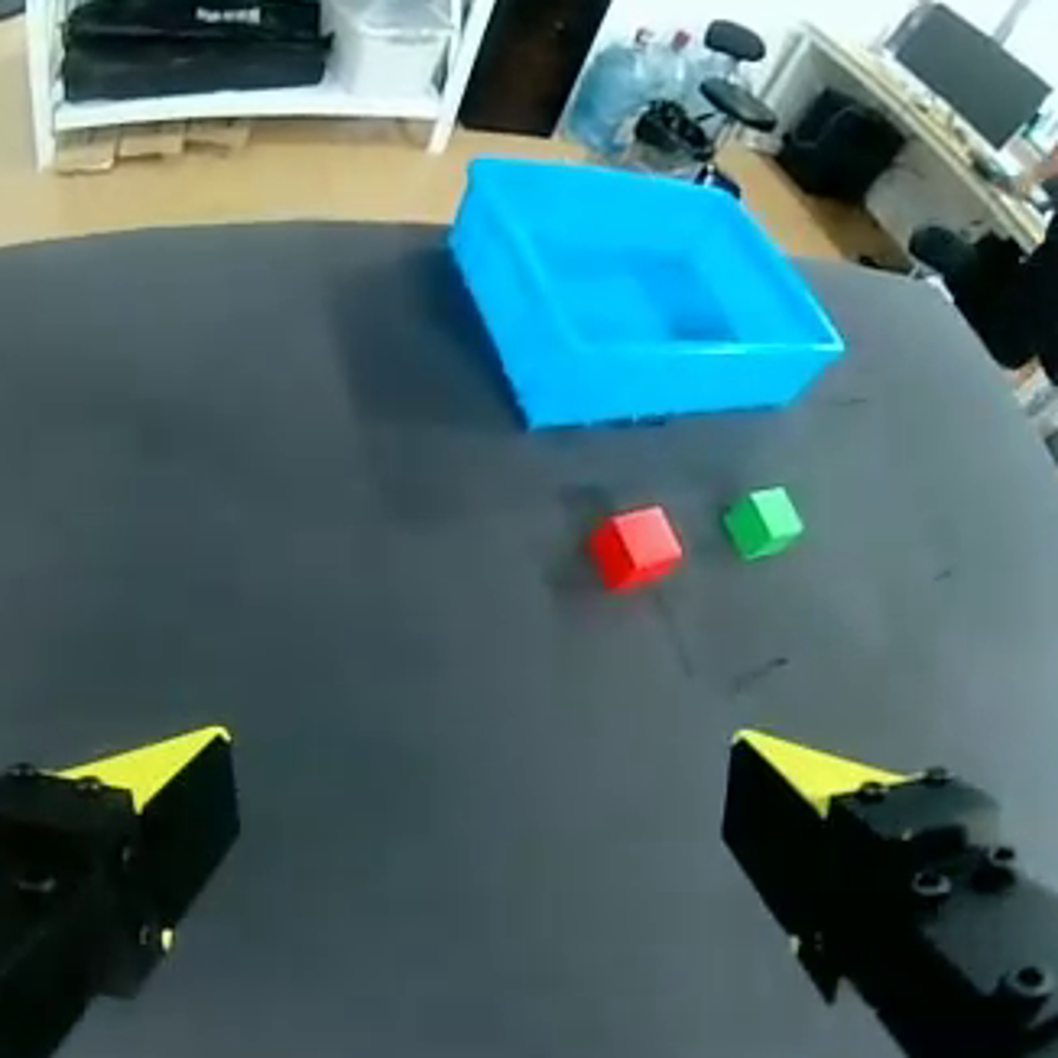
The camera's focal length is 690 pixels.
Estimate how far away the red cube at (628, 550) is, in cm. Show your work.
Actual span: about 4.2 cm
Endpoints: (596, 563), (674, 532)
Apparent span = sqrt((674 - 596)^2 + (563 - 532)^2) = 84 px
Depth = focal length * actual span / apparent span = 690 * 4.2 / 84 = 34.5 cm
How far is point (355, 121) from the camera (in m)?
1.768
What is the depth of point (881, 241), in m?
2.532
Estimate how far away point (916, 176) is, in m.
2.313
